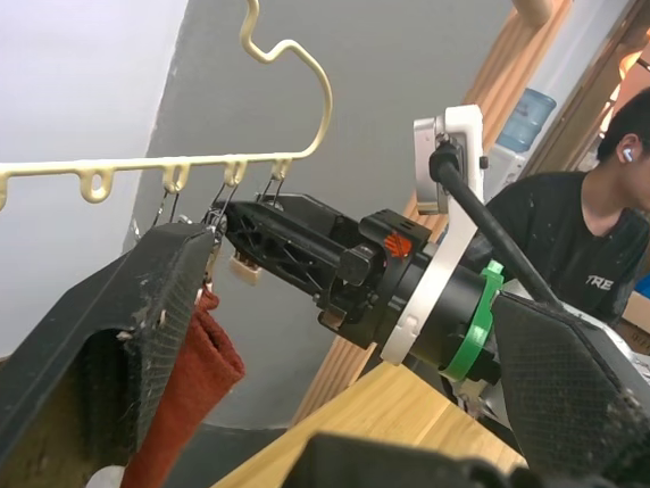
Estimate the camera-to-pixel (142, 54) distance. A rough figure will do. The camera is 869 mm from pixel (142, 54).
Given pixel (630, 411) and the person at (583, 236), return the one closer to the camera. Pixel (630, 411) sits closer.
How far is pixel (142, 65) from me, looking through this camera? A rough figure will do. About 873 mm.
